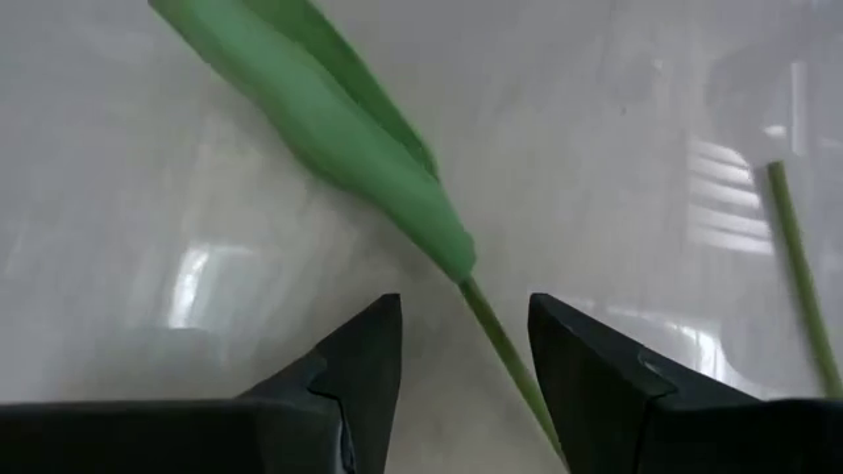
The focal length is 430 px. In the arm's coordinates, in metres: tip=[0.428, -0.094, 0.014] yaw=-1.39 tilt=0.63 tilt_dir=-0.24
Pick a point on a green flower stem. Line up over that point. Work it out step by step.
Green flower stem: at (806, 291)
Spot straight below the gripper: (448, 317)
Gap right in the picture ≈ 0.141 m
Gap up in the picture ≈ 0.011 m
Picture right, in the arm's axes = (cos(yaw), sin(yaw)) = (cos(-1.39), sin(-1.39)) = (0.180, -0.984)
Picture up, in the arm's axes = (-sin(yaw), cos(yaw)) = (0.984, 0.180)
Move = gap right · picture right + gap up · picture up = 0.141 · (0.180, -0.984) + 0.011 · (0.984, 0.180) = (0.036, -0.137) m
Goal = tip + move = (0.428, -0.094) + (0.036, -0.137) = (0.464, -0.231) m
Length of the move = √(0.036² + (-0.137)²) = 0.142 m
Lined up before the move (within 0.02 m)? 0.142 ≥ 0.02, so no
